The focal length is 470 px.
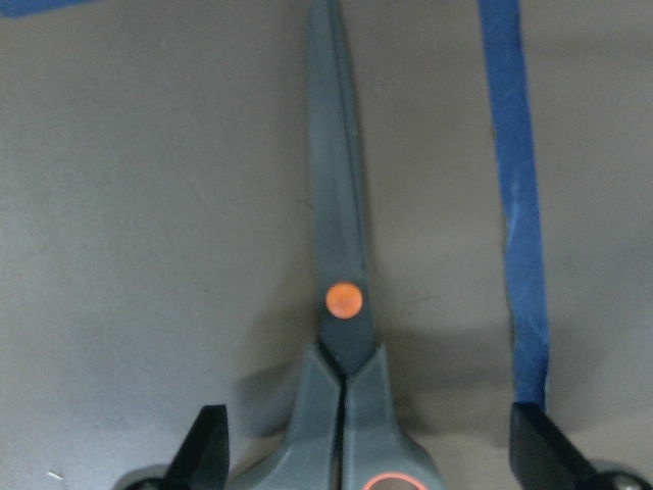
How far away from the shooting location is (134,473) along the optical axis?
156 mm

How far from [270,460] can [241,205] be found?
3.18 inches

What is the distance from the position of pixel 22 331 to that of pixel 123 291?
0.117 ft

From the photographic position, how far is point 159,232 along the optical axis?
0.135m

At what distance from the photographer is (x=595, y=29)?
11.9 centimetres

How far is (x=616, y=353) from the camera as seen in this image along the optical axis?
14.1 cm

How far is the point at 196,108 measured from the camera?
0.127 m

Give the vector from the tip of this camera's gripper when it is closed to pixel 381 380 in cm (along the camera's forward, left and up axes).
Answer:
(-2.3, -0.3, 1.9)

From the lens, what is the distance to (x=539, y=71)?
12.2 centimetres

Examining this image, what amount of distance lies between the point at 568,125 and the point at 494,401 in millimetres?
84

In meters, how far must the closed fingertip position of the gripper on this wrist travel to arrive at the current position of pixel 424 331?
0.041

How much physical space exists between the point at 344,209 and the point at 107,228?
68mm

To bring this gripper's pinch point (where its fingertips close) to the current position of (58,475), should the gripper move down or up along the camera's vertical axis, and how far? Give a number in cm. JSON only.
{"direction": "down", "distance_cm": 1.9}

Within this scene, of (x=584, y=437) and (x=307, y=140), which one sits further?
(x=584, y=437)

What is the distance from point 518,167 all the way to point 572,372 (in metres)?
0.065

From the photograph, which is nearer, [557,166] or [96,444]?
[557,166]

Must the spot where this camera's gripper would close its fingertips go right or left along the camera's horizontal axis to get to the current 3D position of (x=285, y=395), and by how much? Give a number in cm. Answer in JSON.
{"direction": "left", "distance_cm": 2.6}

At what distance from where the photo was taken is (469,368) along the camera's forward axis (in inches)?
5.65

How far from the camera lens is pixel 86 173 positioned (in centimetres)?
13.2

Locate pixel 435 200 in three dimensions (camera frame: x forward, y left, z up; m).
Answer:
(0.131, -0.029, 0.012)

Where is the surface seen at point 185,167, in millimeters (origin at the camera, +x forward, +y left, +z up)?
(131, 40, 21)

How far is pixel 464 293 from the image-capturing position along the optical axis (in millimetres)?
138

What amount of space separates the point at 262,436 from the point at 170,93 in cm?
10.7

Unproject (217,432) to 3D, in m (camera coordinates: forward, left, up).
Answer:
(0.134, 0.032, -0.053)

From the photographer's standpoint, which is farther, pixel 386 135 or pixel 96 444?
pixel 96 444
